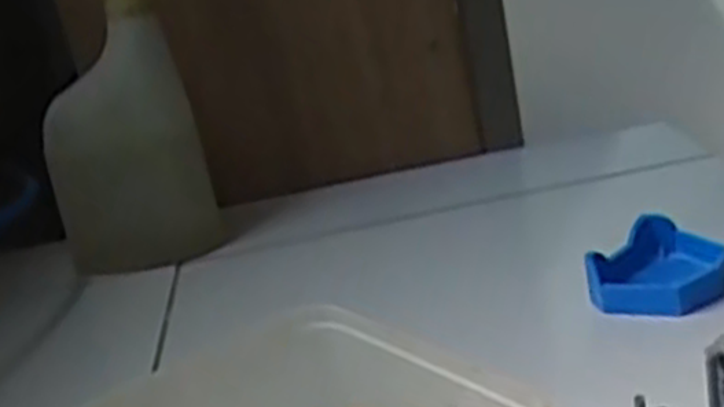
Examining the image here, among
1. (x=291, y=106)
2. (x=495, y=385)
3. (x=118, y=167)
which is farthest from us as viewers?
(x=291, y=106)

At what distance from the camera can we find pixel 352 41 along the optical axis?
2.558ft

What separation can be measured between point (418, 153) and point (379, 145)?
33mm

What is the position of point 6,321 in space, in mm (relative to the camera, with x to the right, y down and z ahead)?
(-245, 82, 755)

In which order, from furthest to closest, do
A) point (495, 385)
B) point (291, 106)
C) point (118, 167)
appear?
1. point (291, 106)
2. point (118, 167)
3. point (495, 385)

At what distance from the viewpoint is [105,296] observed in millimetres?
755

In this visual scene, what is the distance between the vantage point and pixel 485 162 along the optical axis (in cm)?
84.3

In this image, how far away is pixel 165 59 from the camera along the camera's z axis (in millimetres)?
718

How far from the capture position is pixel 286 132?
81.5 cm

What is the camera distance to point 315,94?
31.58 inches

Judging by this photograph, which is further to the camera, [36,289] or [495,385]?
[36,289]

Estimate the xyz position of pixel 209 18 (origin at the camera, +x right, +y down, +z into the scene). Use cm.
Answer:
(-10.9, -13.3, 76.9)

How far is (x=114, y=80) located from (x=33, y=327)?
0.620ft

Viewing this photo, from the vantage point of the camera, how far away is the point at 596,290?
21.73 inches

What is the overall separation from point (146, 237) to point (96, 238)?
3.4cm

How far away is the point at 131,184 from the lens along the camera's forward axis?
727 mm

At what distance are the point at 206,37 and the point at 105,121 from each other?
0.109 meters

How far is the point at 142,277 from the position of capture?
748 mm

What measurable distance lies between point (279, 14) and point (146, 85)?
11.7 cm

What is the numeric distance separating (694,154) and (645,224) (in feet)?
0.676

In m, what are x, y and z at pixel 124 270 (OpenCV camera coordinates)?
(-0.164, 0.046, 0.748)

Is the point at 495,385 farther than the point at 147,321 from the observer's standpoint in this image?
No

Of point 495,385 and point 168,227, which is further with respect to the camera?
point 168,227
